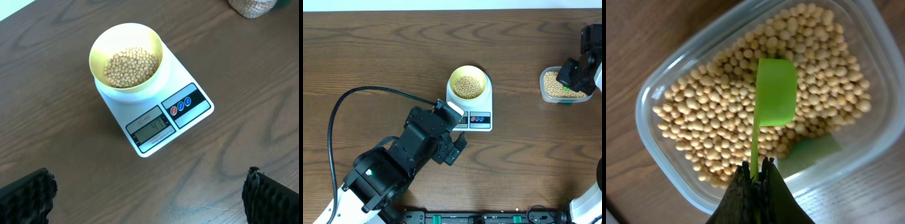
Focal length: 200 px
Judging by eye, pixel column 720, row 29 is 0.117 m from the camera.
Checking pixel column 653, row 49 against pixel column 820, row 23, the farther from the camera turns out to be pixel column 653, row 49.
Taking depth into account, the green scoop at column 775, row 93 and pixel column 859, row 144 are 0.062 m apart.
The 3D distance between pixel column 720, row 29 and pixel column 641, row 30 comes to 0.115 m.
The depth of the green scoop at column 775, row 93 is 0.117 m.
Between pixel column 718, row 182 and pixel column 641, row 30, the one closer to the camera is pixel column 718, row 182.
Seen from the camera, pixel column 696, row 147 lies at a depth of 0.148 m.
